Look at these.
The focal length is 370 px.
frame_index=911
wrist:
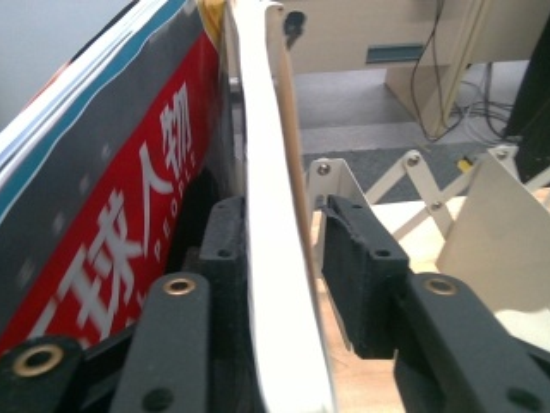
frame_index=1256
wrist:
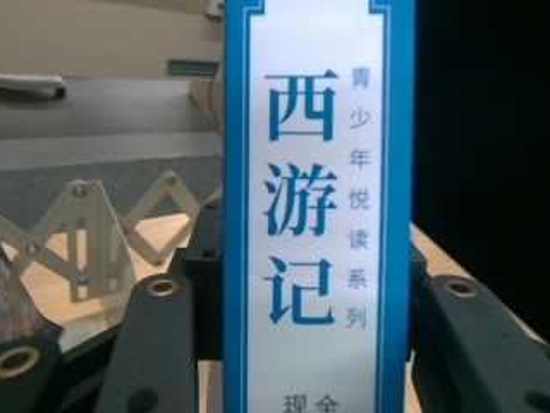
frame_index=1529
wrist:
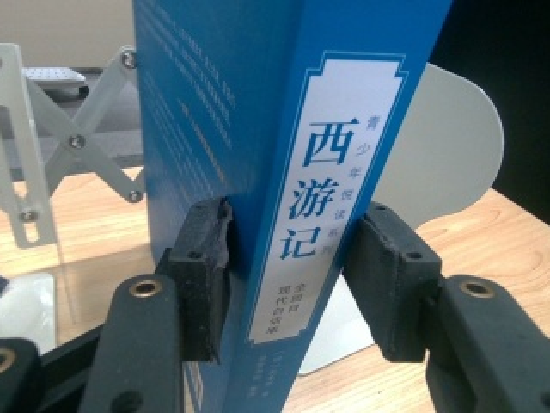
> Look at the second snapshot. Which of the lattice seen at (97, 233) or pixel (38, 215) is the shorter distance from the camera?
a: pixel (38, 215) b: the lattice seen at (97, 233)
b
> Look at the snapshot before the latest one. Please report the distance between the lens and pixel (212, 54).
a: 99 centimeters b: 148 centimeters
b
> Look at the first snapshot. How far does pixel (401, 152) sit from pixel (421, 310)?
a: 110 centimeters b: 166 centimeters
b
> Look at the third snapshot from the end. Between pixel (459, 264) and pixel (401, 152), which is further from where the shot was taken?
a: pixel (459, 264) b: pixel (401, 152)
b
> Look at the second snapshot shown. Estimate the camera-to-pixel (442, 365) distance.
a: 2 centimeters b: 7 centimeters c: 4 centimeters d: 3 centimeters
b
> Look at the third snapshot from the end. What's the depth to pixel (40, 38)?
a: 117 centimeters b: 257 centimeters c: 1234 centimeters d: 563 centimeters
a
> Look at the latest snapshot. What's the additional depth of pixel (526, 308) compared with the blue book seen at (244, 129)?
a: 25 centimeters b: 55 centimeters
a
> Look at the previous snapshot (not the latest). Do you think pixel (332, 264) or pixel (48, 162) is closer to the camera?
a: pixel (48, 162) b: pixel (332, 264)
b
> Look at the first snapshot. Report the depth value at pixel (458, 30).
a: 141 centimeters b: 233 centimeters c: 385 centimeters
a
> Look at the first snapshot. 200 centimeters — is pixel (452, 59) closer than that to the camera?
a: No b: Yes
b
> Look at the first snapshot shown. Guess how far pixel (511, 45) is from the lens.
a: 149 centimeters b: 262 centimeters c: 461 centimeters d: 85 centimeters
a
